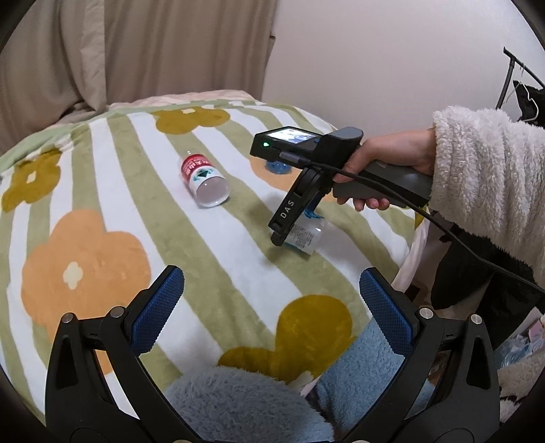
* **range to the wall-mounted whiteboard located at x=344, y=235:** wall-mounted whiteboard not found
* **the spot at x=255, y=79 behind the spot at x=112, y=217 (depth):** 82.7 cm
